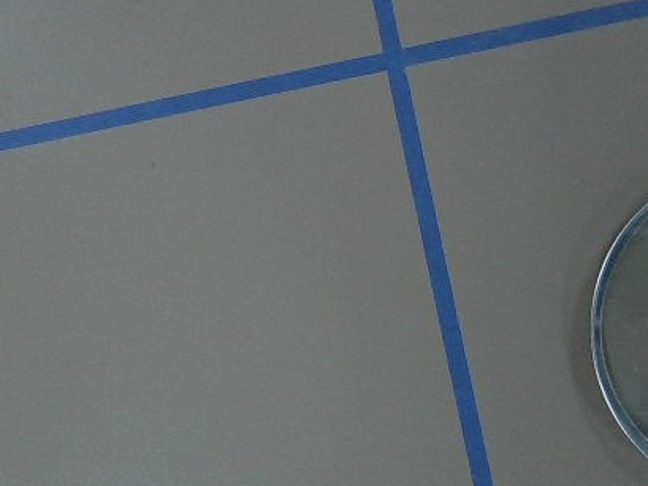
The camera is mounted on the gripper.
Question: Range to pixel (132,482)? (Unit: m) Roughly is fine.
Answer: 0.40

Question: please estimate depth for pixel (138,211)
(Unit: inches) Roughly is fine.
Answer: 16

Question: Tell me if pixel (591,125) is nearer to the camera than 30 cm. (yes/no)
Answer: no

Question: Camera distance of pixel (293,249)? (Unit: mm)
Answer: 398

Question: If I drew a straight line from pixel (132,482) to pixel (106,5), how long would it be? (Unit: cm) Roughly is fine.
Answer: 26

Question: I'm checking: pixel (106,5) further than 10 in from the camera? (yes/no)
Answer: yes

